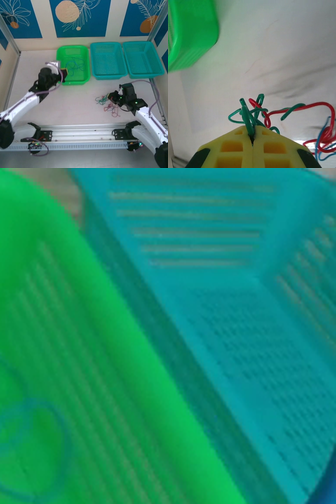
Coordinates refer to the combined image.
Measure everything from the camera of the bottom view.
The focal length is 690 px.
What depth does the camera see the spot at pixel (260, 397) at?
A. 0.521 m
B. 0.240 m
A.
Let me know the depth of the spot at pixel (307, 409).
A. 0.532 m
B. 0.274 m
A.
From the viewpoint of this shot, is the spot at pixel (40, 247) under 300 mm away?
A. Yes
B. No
B.
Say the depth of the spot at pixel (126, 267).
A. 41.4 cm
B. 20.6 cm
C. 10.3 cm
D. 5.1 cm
A.
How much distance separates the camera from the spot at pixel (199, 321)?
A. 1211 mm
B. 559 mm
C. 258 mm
B.
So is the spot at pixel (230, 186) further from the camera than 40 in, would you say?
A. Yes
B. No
B.
